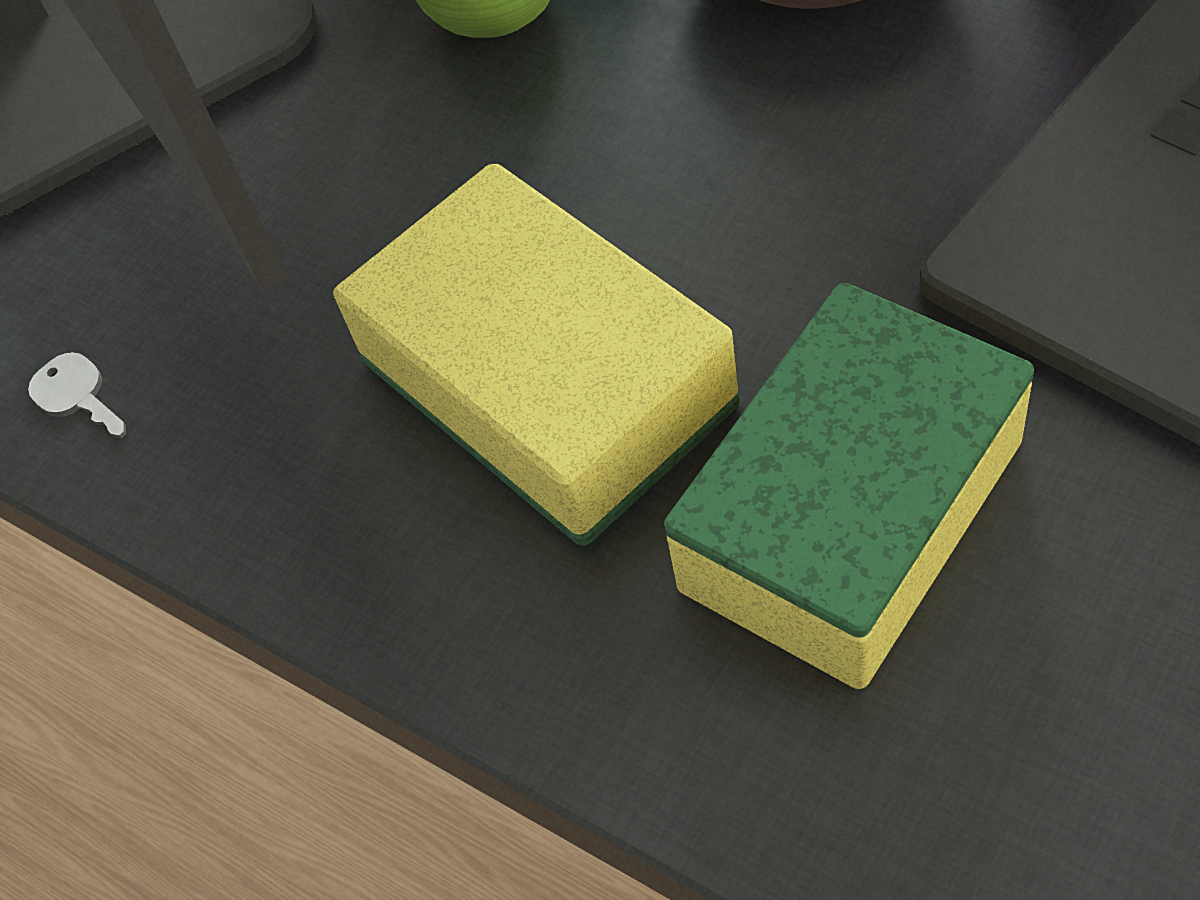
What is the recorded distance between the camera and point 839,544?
41.8 cm

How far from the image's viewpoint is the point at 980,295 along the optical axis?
490 millimetres

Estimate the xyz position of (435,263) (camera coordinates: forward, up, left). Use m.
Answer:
(0.492, 0.059, 0.052)

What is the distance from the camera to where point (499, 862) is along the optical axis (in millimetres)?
1184

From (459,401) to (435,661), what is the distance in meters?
0.078

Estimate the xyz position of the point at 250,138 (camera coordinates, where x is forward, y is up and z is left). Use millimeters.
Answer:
(590, 119, 133)

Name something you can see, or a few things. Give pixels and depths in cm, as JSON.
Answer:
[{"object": "sponge", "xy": [542, 350], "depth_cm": 46.8}]

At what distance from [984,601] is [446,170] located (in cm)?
25.3

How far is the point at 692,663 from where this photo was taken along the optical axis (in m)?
0.449

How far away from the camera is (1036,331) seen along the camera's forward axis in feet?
1.575

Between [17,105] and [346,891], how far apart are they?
75.3 centimetres

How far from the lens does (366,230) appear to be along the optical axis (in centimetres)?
55.7

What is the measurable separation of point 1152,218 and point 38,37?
43.3cm

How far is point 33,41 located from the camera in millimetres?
622

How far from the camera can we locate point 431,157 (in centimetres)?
57.2

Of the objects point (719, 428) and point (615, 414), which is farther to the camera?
point (719, 428)

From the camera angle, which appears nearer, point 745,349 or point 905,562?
point 905,562

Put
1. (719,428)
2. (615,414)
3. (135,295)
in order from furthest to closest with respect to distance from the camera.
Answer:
(135,295) → (719,428) → (615,414)
